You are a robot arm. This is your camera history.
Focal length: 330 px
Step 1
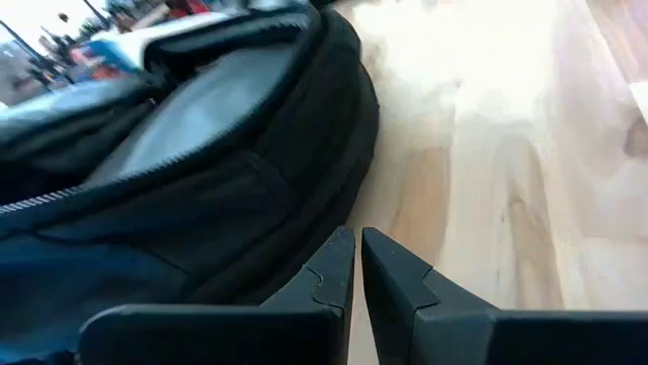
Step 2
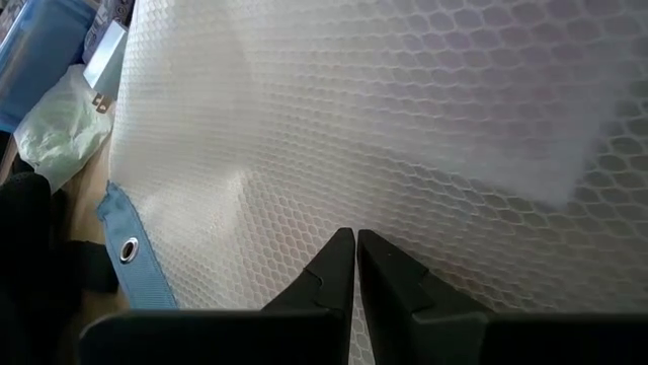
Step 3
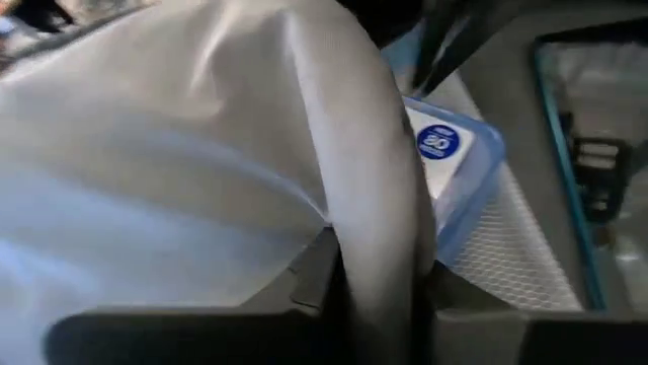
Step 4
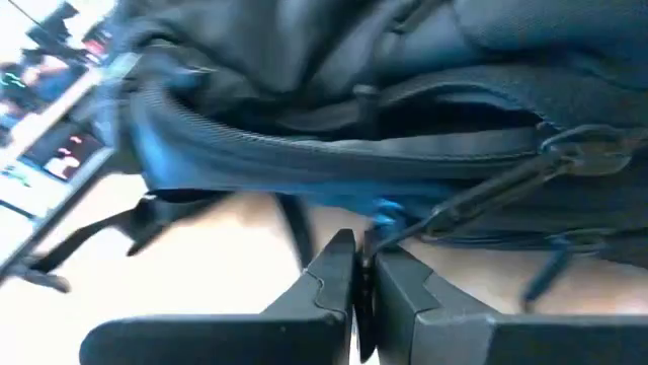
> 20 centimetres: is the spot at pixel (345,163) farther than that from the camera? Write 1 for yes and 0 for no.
0
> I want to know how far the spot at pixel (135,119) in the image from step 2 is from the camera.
17.5 centimetres
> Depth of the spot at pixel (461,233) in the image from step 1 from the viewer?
16.3 centimetres
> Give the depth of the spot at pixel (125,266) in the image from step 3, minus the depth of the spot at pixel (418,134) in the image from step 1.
-7.7 centimetres
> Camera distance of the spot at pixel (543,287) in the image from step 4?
12.6 centimetres
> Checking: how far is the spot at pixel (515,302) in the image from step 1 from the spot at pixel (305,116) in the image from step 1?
12.8 centimetres
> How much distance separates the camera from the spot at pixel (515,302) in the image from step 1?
13.1 centimetres
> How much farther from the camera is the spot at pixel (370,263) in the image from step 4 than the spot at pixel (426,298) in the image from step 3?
2.2 centimetres
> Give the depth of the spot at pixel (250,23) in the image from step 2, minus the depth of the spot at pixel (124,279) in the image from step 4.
-16.1 centimetres
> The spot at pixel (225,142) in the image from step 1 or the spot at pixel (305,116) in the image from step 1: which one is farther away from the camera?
The spot at pixel (305,116) in the image from step 1
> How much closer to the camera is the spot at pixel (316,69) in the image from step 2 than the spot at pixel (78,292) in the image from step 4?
20.9 centimetres
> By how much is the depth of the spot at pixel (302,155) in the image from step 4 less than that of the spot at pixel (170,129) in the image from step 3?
4.2 centimetres
